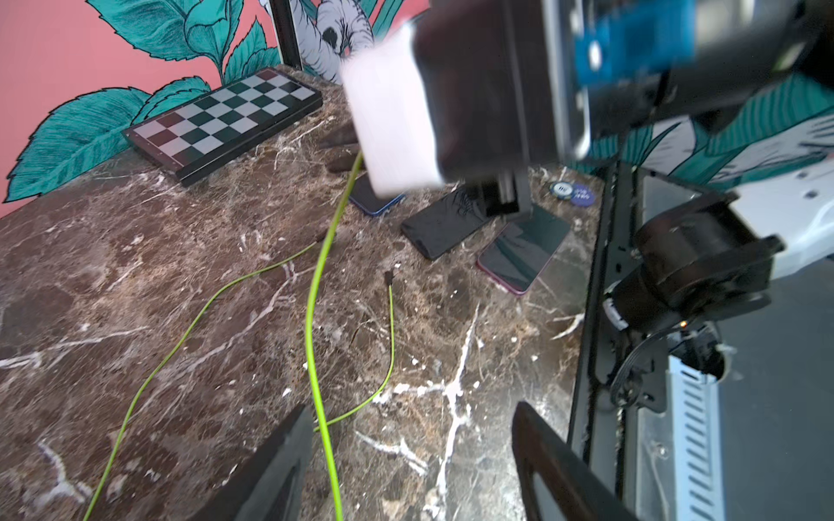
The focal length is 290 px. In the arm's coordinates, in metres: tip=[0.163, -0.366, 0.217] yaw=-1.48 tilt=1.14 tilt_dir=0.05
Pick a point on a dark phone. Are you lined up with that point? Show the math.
Dark phone: pixel (514, 259)
Where the gripper would land if it went straight down: (394, 469)
Gap right in the image ~ 0.152 m
Gap up in the image ~ 0.214 m
Image right, in the arm's axes = (cos(yaw), sin(yaw)) = (cos(-1.48), sin(-1.48)) = (0.091, -0.996)
Image up, in the arm's axes = (-sin(yaw), cos(yaw)) = (0.996, 0.091)
Move = gap right * image right + gap up * image up = 0.152 * (0.091, -0.996) + 0.214 * (0.996, 0.091) = (0.227, -0.132) m
Goal = tip + move = (0.163, -0.366) + (0.227, -0.132) = (0.390, -0.498) m
Length of the move = sqrt(0.227**2 + (-0.132)**2) = 0.263 m
Lined up (within 0.02 m)? 0.263 >= 0.02, so no
